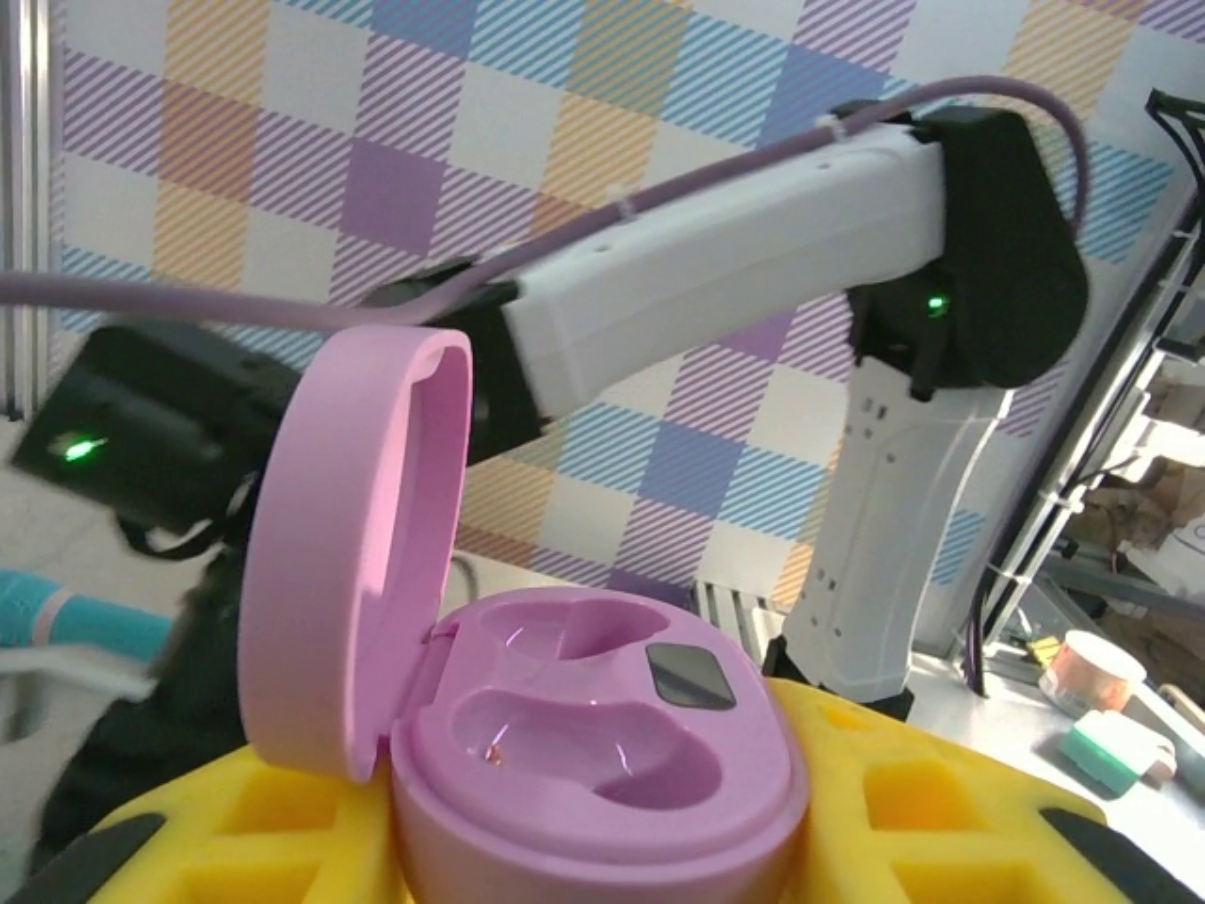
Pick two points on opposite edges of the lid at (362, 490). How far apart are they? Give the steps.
Actual span ~ 4.4 cm
Opposite edges: (301, 767), (399, 328)
Span in the image = sqrt((399 - 301)**2 + (767 - 328)**2) = 450 px
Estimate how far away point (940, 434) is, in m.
0.35
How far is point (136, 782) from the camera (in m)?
0.21
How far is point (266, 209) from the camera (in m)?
0.70
